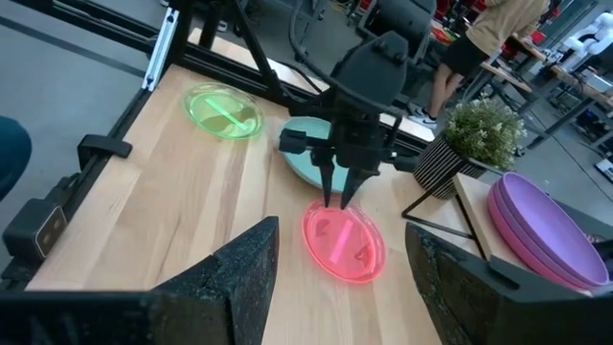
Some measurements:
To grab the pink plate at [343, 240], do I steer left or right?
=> The answer is right.
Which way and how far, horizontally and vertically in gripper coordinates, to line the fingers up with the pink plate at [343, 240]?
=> Shift 4 centimetres right and 23 centimetres down.
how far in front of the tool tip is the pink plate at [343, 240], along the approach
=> 35 centimetres from the fingertips.
